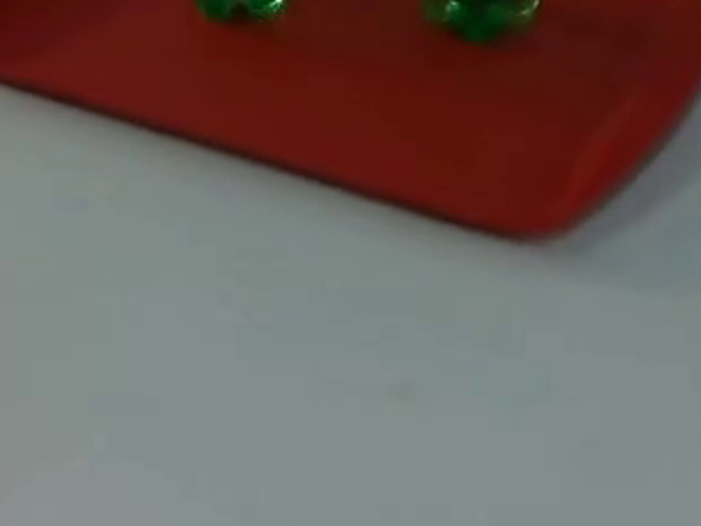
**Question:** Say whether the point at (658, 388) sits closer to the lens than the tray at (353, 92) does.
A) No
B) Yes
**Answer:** B

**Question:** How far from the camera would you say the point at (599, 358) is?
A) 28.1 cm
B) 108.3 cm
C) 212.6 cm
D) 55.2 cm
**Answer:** D

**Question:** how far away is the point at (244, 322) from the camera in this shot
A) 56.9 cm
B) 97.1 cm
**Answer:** A

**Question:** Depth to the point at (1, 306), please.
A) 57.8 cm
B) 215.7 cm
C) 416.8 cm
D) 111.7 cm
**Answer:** A

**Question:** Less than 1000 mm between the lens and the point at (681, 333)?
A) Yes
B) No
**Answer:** A

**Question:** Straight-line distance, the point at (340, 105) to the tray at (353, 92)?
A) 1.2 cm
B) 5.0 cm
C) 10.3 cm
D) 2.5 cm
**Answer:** A

